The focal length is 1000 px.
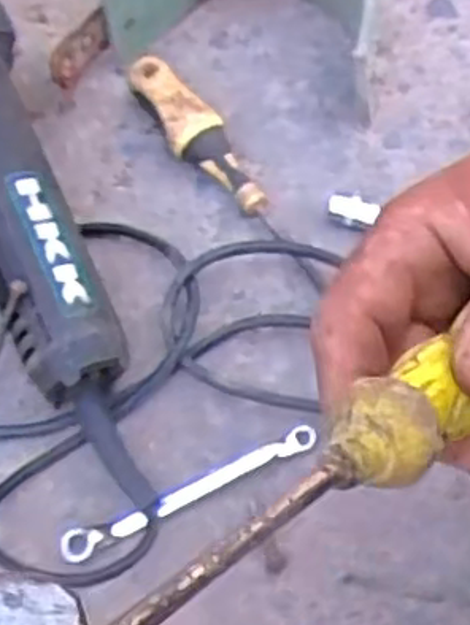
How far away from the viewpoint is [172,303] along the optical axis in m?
0.535

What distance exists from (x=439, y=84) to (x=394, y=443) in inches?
17.95

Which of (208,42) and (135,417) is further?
(208,42)

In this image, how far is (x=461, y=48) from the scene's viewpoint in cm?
65.2

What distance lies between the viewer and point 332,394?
0.265 meters

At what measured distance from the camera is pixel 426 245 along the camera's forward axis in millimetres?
280

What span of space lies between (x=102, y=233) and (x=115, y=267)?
0.020 m

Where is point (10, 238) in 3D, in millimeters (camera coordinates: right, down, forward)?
(-112, -36, 499)

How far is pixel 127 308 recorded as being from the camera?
561 mm

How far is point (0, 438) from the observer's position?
20.19 inches

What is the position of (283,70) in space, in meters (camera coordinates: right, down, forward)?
(0.030, -0.150, 0.640)

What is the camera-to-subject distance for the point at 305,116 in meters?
0.618

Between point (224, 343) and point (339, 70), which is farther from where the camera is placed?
point (339, 70)

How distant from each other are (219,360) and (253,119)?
0.165 meters

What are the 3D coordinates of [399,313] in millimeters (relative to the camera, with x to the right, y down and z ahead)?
(45, 1, 275)

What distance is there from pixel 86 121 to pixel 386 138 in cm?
18.2

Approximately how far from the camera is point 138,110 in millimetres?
619

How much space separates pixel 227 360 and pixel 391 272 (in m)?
0.274

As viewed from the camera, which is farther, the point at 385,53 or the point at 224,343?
the point at 385,53

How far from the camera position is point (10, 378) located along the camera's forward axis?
1.742 feet

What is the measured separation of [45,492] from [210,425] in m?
0.092
